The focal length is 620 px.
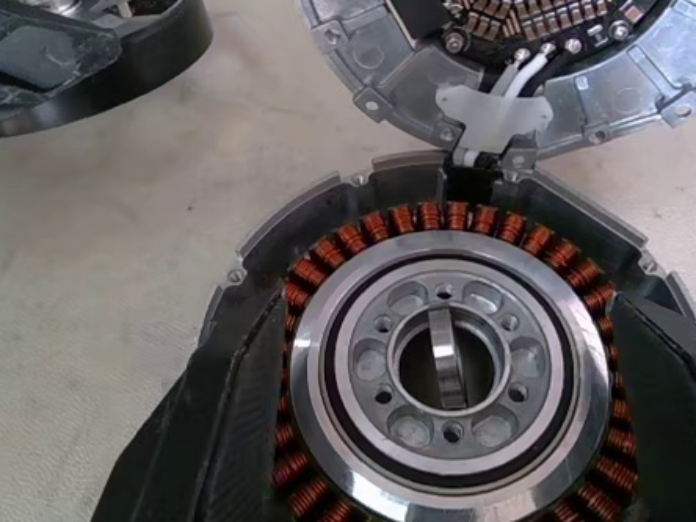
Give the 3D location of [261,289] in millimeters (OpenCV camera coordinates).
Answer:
(-16, 5, 114)

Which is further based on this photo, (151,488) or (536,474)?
(536,474)

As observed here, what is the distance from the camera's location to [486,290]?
107mm

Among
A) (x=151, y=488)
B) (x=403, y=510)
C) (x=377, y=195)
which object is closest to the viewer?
(x=151, y=488)

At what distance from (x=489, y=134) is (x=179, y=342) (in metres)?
0.072

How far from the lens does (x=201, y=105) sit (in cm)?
15.5

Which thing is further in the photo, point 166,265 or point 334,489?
point 166,265

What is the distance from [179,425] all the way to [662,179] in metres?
0.117

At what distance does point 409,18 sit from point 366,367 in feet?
0.193

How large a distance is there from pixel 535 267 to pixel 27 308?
0.328 ft

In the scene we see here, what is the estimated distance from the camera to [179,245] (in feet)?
0.442

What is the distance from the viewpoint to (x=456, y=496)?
0.302 feet

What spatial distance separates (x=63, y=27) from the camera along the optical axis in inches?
3.82

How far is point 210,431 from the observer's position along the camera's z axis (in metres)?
0.072

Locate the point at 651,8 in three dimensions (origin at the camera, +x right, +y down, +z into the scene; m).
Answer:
(0.049, -0.041, 0.094)

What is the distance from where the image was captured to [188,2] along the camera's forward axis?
0.143 meters

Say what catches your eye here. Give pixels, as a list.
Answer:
- motor housing [435, 377]

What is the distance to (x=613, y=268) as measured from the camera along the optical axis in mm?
110
